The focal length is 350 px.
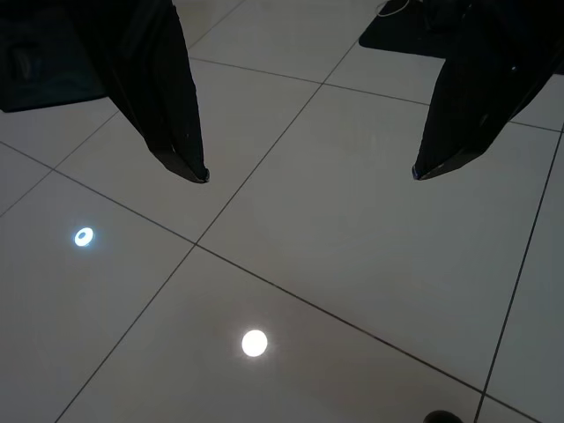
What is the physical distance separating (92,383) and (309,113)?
0.758 metres

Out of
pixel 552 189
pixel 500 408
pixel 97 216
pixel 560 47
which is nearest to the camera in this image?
pixel 560 47

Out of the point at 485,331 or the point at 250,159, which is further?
the point at 250,159

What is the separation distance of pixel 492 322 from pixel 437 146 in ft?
1.838

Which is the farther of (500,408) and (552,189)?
(552,189)

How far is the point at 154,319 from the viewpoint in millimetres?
662

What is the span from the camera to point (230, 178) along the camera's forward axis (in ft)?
2.721

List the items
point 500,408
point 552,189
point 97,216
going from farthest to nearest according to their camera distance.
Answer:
1. point 97,216
2. point 552,189
3. point 500,408

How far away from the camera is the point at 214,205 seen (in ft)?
2.595

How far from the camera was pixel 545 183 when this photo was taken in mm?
671

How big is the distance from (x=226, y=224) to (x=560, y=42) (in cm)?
71.6

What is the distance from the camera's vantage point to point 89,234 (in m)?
0.816

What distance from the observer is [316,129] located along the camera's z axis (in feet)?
2.853

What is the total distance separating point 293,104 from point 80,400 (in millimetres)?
802

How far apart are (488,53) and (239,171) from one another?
2.559 feet

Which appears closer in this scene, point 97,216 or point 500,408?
point 500,408

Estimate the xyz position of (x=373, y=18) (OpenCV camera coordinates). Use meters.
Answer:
(0.287, -0.618, 1.078)

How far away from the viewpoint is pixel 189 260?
2.365 feet

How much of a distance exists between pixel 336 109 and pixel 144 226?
54.9 cm

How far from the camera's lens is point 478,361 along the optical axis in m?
0.518

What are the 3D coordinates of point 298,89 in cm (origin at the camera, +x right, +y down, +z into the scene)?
(4.6, -35.2, 96.2)

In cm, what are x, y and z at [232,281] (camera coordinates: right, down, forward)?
(-9.5, 12.5, 67.4)

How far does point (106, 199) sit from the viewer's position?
2.847 feet
